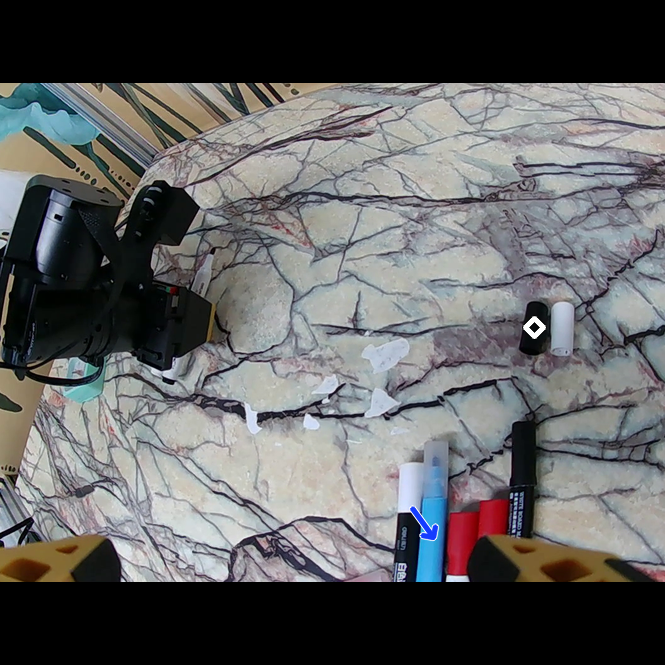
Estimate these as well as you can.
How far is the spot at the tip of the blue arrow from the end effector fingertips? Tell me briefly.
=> Around 15.7cm, I'd say.
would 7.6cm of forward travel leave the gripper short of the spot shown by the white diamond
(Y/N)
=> Y
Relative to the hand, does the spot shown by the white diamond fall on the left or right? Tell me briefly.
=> From what I can see, right.
